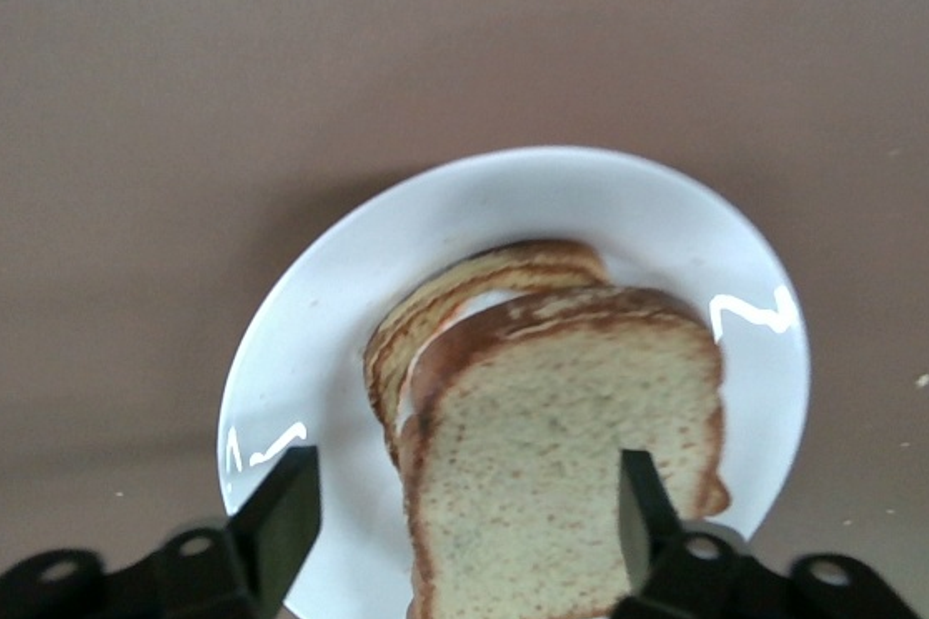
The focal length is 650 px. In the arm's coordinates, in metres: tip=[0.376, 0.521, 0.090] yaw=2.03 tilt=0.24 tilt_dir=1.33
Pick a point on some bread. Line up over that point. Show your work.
Bread: pixel (533, 390)
Spot straight below the gripper: (463, 427)
Gap right in the image ≈ 0.022 m
Gap up in the image ≈ 0.010 m
Image right, in the arm's axes = (cos(yaw), sin(yaw)) = (cos(2.03), sin(2.03)) = (-0.443, 0.896)
Image up, in the arm's axes = (-sin(yaw), cos(yaw)) = (-0.896, -0.443)
Move = gap right × image right + gap up × image up = 0.022 × (-0.443, 0.896) + 0.010 × (-0.896, -0.443) = (-0.019, 0.015) m
Target = tip + move = (0.376, 0.521) + (-0.019, 0.015) = (0.357, 0.536) m
Length of the move = √((-0.019)² + 0.015²) = 0.024 m
Lined up before moving (within 0.02 m)? 0.024 ≥ 0.02, so no
